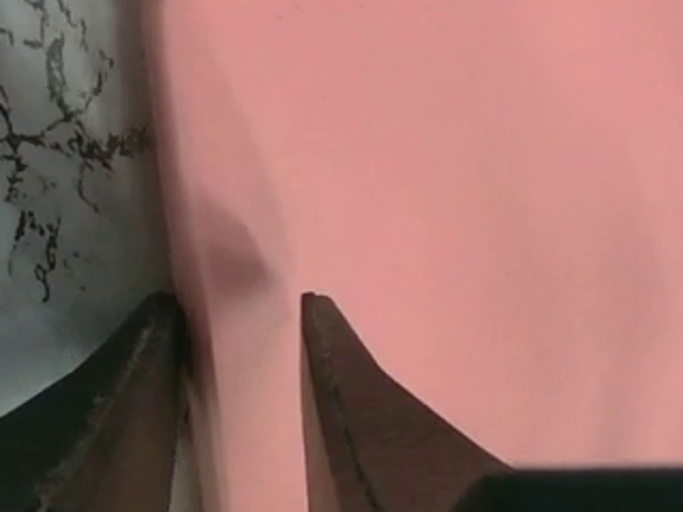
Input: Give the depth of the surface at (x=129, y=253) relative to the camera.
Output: 143 mm
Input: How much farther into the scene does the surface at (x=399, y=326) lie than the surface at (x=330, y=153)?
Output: 25 mm
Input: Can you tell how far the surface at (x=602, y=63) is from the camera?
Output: 185 mm
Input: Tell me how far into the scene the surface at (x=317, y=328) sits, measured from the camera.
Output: 124 mm
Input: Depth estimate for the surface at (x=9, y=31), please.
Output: 120 mm
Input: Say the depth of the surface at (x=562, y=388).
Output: 219 mm
